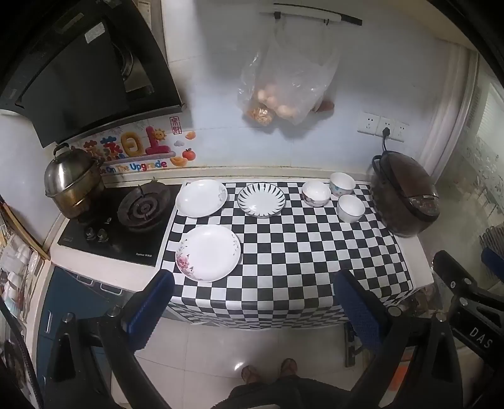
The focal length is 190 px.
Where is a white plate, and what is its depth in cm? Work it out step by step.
Pixel: (201, 198)
Edge pixels: (175, 201), (227, 194)
Size in the image = sqrt((227 - 175)^2 + (201 - 194)^2) = 52 px
True size ≈ 21.7 cm
Depth = focal length * true size / size in the image = 190 * 21.7 / 52 = 79.3 cm
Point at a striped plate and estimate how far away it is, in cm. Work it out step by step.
Pixel: (260, 200)
Edge pixels: (237, 200), (285, 200)
Size in the image = 285 - 237 = 48 px
True size ≈ 18.8 cm
Depth = focal length * true size / size in the image = 190 * 18.8 / 48 = 74.4 cm
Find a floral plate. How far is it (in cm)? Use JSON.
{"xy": [208, 253], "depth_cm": 60.1}
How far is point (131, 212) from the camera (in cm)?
68.9
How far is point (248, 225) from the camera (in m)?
0.675
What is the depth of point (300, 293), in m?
0.506
